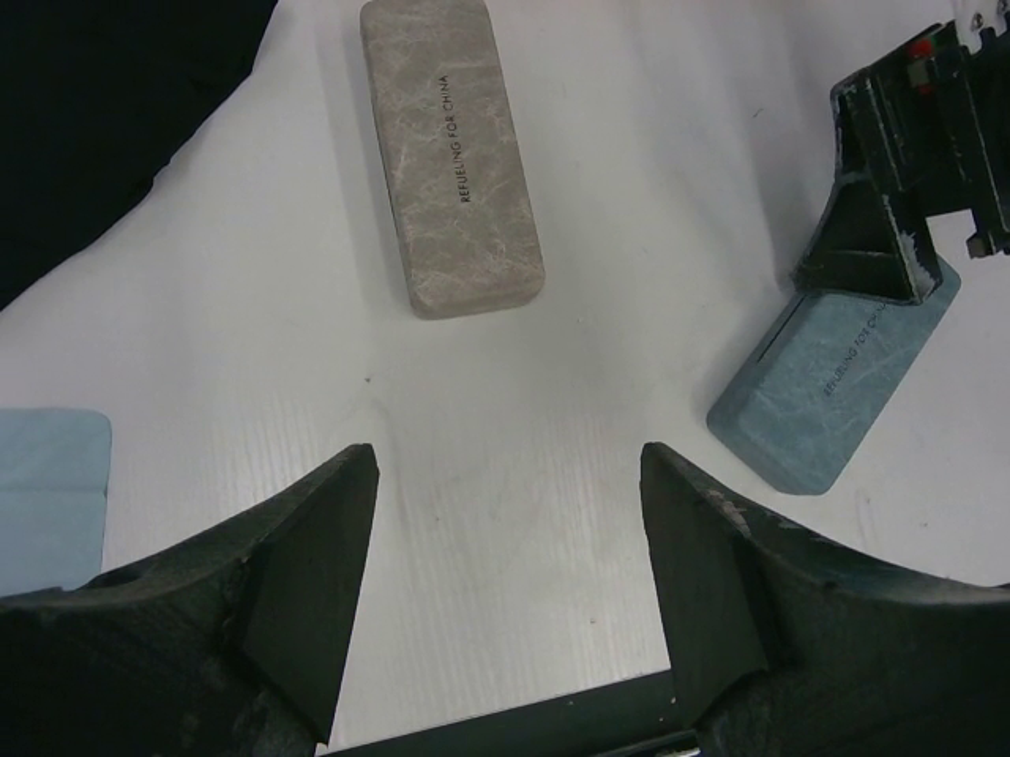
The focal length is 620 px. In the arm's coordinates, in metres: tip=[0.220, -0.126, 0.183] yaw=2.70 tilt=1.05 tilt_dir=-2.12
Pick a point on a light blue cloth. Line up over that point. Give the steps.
Light blue cloth: pixel (54, 450)
Spot straight below the gripper: (449, 467)
Gap right in the image ≈ -0.183 m
Gap up in the image ≈ 0.009 m
Image right, in the arm's axes = (cos(yaw), sin(yaw)) = (cos(2.70), sin(2.70)) = (-0.904, 0.427)
Image up, in the arm's axes = (-sin(yaw), cos(yaw)) = (-0.427, -0.904)
Move = gap right · image right + gap up · image up = -0.183 · (-0.904, 0.427) + 0.009 · (-0.427, -0.904) = (0.162, -0.086) m
Goal = tip + move = (0.220, -0.126) + (0.162, -0.086) = (0.382, -0.212) m
Distance to move = √(0.162² + (-0.086)²) = 0.183 m
Lined up before moving (within 0.02 m)? 0.183 ≥ 0.02, so no
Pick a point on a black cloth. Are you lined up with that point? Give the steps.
Black cloth: pixel (111, 82)
Spot straight below the gripper: (449, 467)
Gap right in the image ≈ -0.159 m
Gap up in the image ≈ 0.175 m
Image right, in the arm's axes = (cos(yaw), sin(yaw)) = (cos(2.70), sin(2.70)) = (-0.904, 0.427)
Image up, in the arm's axes = (-sin(yaw), cos(yaw)) = (-0.427, -0.904)
Move = gap right · image right + gap up · image up = -0.159 · (-0.904, 0.427) + 0.175 · (-0.427, -0.904) = (0.069, -0.226) m
Goal = tip + move = (0.220, -0.126) + (0.069, -0.226) = (0.289, -0.352) m
Distance to move = √(0.069² + (-0.226)²) = 0.236 m
Lined up (within 0.02 m)? 0.236 ≥ 0.02, so no
